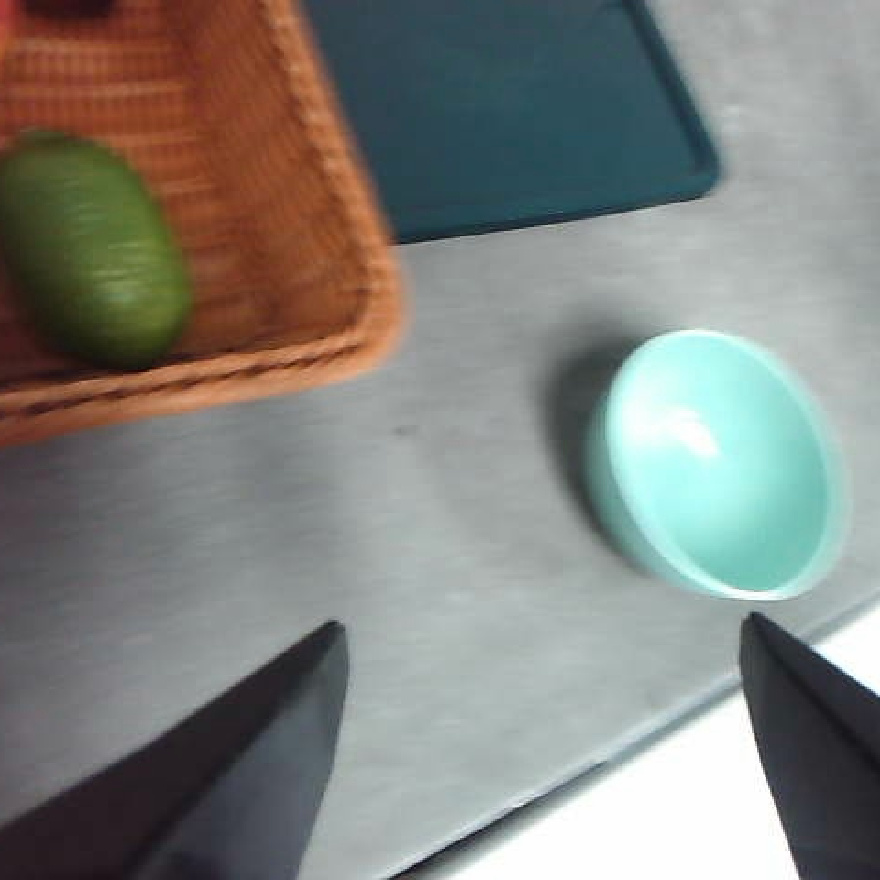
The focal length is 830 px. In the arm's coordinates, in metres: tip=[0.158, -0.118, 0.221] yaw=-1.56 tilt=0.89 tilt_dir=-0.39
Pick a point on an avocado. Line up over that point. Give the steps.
Avocado: at (88, 250)
Going straight down, the gripper lands at: (297, 750)
Error right in the image ≈ -0.091 m
Error up in the image ≈ 0.136 m
Image right, in the arm's axes = (cos(yaw), sin(yaw)) = (cos(-1.56), sin(-1.56)) = (0.011, -1.000)
Image up, in the arm's axes = (-sin(yaw), cos(yaw)) = (1.000, 0.011)
Move = error right × image right + error up × image up = -0.091 × (0.011, -1.000) + 0.136 × (1.000, 0.011) = (0.135, 0.092) m
Goal = tip + move = (0.158, -0.118) + (0.135, 0.092) = (0.293, -0.026) m
Distance to move = √(0.135² + 0.092²) = 0.163 m
Lined up before moving (within 0.02 m)? 0.163 ≥ 0.02, so no
